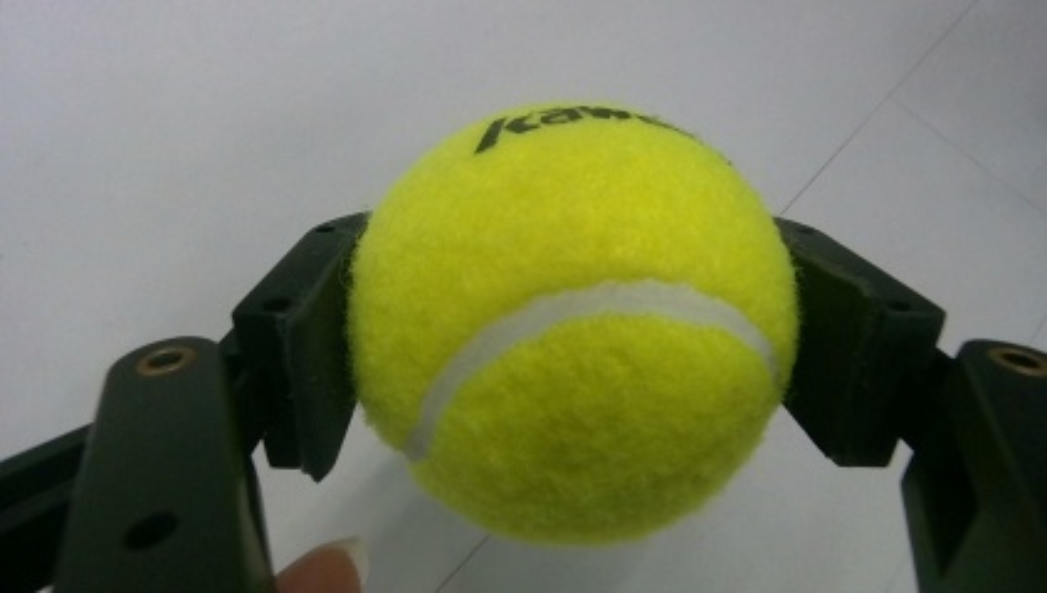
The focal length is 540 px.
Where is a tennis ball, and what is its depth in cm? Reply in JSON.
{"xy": [571, 295], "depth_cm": 6.6}
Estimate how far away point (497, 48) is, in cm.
20.1
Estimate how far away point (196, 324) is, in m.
0.150
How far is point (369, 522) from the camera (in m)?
0.137
